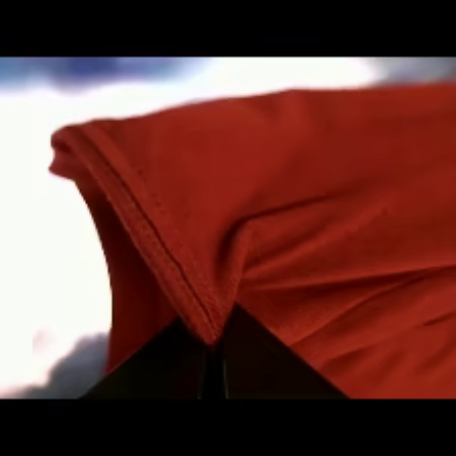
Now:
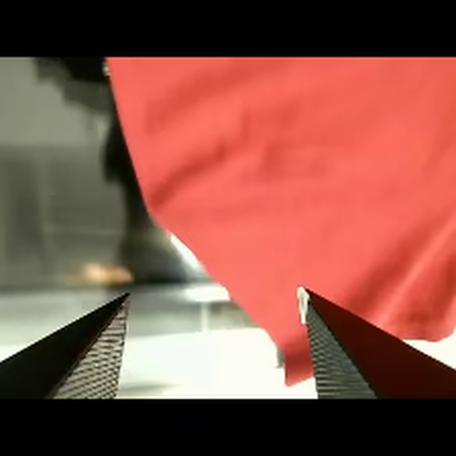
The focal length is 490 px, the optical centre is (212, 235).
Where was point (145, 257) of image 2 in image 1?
out of view
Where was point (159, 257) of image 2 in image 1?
out of view
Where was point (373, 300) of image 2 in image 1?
out of view
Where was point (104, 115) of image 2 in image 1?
out of view
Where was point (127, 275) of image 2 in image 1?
out of view
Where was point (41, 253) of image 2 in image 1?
out of view
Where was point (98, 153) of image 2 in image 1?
out of view
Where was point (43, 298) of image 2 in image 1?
out of view
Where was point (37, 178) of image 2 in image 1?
out of view
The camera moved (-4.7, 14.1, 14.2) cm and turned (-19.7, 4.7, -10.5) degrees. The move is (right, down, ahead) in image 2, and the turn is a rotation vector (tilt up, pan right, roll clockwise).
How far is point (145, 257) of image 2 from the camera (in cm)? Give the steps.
Same point in image 1: out of view, so can't triangulate
Estimated depth ≈ 26.0 cm
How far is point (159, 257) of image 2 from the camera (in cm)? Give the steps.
Same point in image 1: out of view, so can't triangulate
Estimated depth ≈ 26.2 cm
